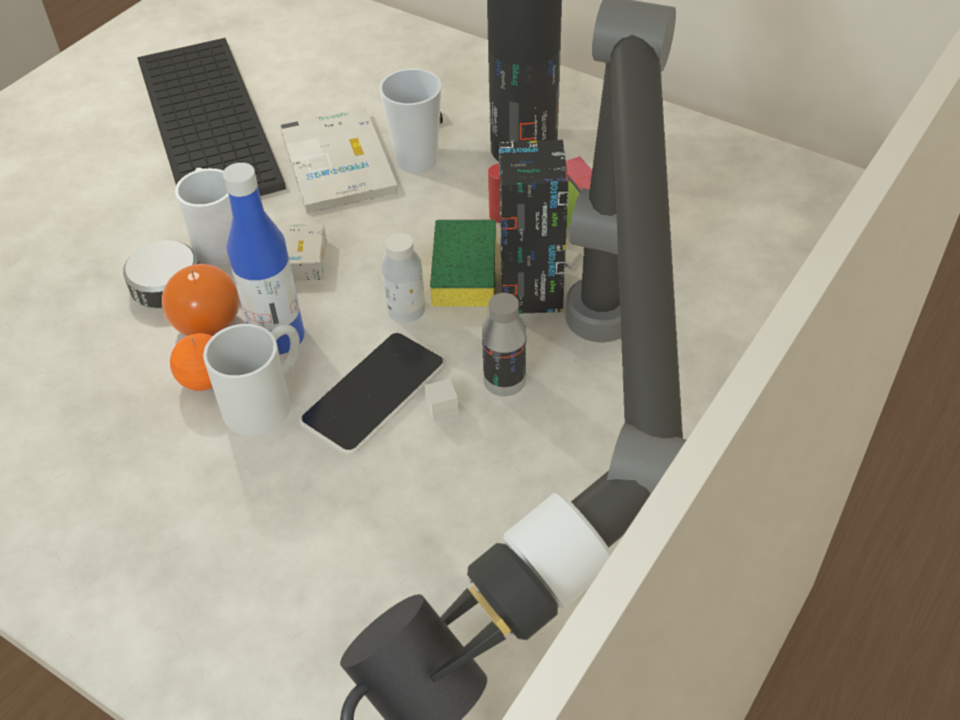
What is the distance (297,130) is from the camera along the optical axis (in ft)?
4.79

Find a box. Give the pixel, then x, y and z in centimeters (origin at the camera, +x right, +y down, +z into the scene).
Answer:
(533, 223), at (5.6, -14.2, 114.5)

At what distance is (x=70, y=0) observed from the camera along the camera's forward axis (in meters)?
3.52

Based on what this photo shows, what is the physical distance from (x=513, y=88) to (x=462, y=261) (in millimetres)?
235

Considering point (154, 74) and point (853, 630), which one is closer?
point (154, 74)

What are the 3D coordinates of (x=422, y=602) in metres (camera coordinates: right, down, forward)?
(-0.042, 0.179, 0.813)

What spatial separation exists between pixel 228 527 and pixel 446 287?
14.11 inches

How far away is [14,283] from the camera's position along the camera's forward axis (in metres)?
1.30

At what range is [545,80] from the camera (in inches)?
52.16

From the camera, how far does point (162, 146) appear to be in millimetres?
1468

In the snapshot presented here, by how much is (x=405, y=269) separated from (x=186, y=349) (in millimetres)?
245

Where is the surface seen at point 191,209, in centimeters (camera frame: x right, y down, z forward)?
(-32.7, -17.1, 124.9)

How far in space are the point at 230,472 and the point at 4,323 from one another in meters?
0.36

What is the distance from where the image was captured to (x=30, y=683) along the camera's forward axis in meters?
1.98

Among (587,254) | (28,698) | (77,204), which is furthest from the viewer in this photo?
(28,698)

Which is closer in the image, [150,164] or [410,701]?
[410,701]

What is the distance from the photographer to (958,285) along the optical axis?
2.58 m

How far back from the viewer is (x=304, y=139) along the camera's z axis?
4.745 feet

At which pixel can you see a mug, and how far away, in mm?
(257, 390), 1094 mm
